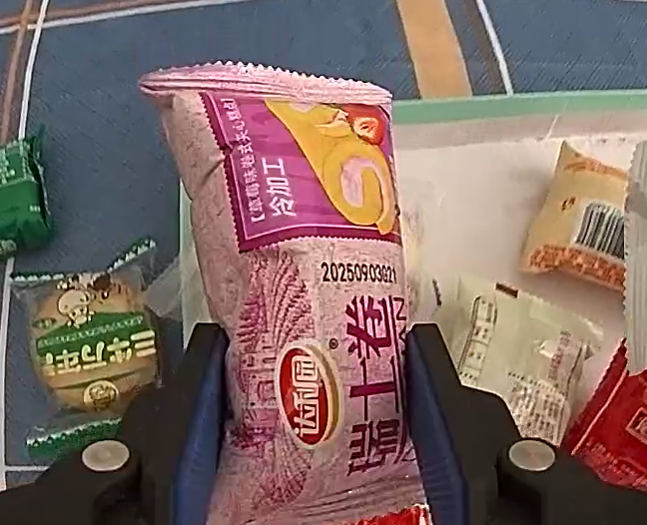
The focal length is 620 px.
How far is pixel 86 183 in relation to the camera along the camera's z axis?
0.26 meters

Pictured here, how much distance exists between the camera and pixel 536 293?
24.6cm

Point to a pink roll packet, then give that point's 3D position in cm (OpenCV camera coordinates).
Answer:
(304, 288), at (-0.3, 0.5, 10.8)

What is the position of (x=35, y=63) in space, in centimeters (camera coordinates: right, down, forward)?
(-14.7, -9.8, 27.7)

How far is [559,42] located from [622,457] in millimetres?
215

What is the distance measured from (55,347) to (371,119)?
0.493ft

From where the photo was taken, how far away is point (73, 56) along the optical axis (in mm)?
279

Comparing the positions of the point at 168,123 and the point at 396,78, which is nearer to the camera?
the point at 168,123

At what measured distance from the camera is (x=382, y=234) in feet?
0.39

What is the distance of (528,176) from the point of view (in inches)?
10.50

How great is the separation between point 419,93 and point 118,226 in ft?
0.49

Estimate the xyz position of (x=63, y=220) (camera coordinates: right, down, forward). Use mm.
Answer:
(-112, -16, 248)

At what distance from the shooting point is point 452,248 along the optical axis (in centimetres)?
25.2

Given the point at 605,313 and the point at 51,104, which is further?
the point at 51,104

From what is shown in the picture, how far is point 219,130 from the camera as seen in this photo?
114 mm

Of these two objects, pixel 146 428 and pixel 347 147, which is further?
pixel 347 147

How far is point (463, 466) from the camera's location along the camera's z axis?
0.08 meters
